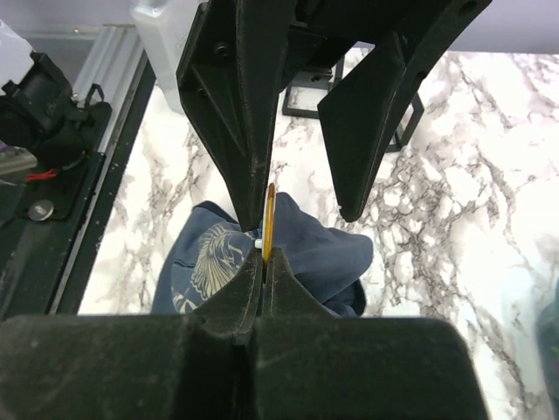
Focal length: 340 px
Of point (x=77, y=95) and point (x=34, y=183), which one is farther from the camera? point (x=77, y=95)
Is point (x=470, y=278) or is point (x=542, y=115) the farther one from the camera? point (x=542, y=115)
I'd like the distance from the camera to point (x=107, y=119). 50.7cm
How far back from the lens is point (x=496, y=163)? 46.4cm
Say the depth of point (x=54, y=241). 41.8cm
